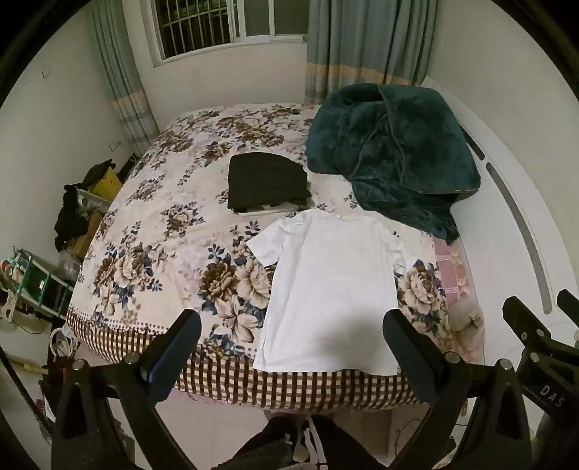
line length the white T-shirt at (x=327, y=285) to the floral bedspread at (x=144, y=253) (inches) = 30
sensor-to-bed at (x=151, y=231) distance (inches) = 33
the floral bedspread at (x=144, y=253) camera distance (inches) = 30
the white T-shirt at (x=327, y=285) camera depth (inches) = 28
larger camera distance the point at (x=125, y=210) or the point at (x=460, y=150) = point at (x=125, y=210)
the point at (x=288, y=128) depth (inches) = 50
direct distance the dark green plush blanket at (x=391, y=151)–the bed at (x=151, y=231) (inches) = 46
